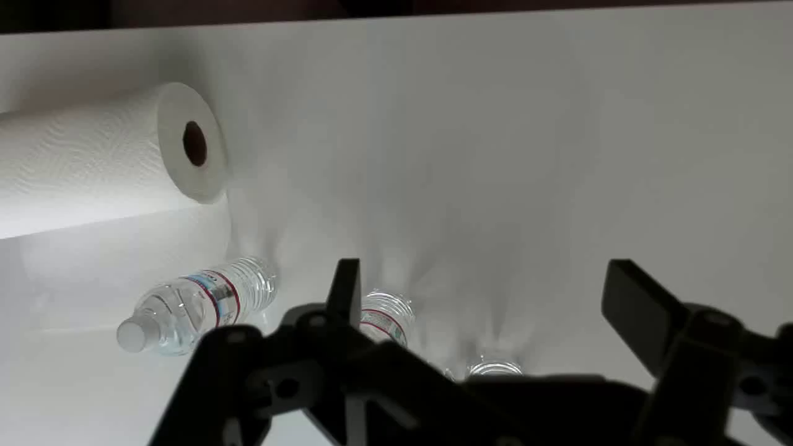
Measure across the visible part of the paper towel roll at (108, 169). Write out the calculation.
Real size ≈ 10.9 cm
Edges: (97, 103), (116, 217)
Apparent size = √((116 - 97)² + (217 - 103)²) = 116 px
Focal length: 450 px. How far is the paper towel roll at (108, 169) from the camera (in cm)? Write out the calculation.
Depth = focal length × real size / apparent size = 450 × 10.9 / 116 = 42.3 cm
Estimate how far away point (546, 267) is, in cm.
49.2
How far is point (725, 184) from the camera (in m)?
0.458
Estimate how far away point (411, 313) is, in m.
0.497
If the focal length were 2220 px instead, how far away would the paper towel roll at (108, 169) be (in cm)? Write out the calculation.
Depth = focal length × real size / apparent size = 2220 × 10.9 / 116 = 208.6 cm
